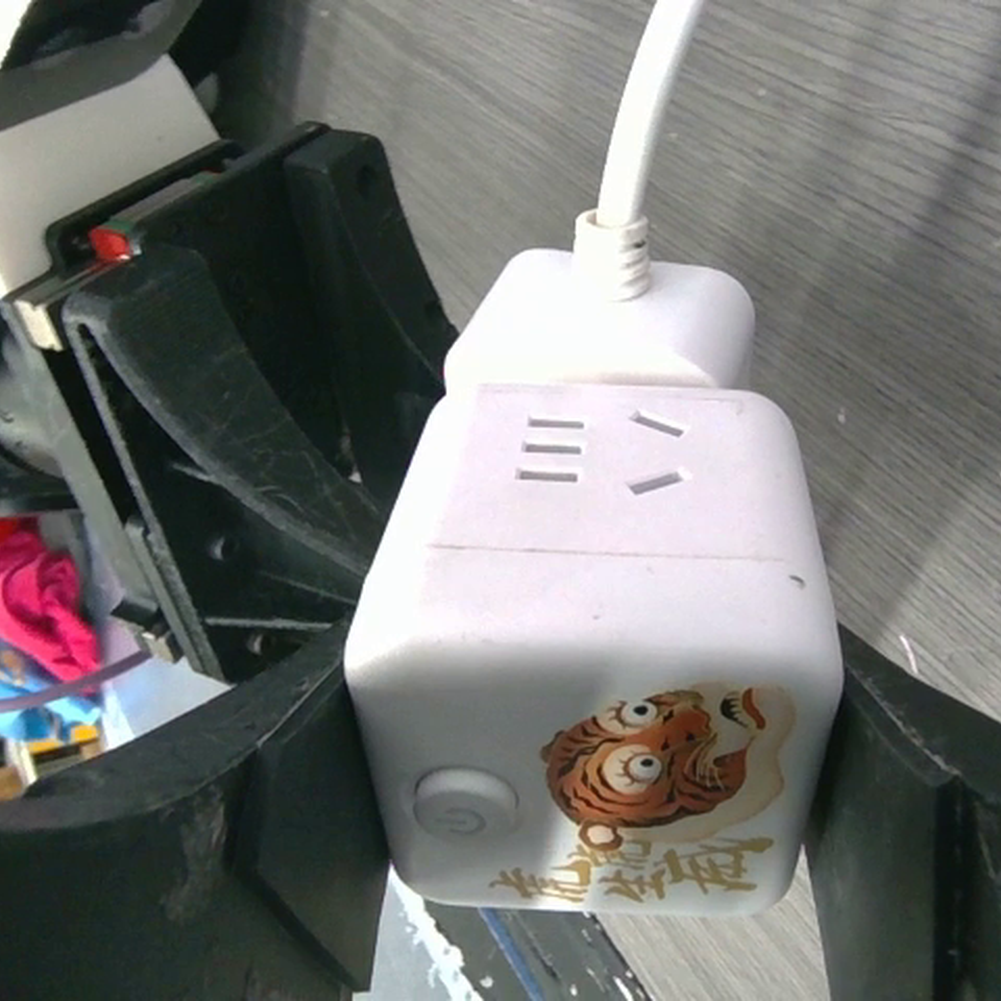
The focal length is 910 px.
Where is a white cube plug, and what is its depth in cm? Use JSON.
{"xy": [595, 682], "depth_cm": 9.8}
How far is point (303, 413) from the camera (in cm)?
20.4
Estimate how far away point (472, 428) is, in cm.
12.4
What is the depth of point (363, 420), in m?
0.215
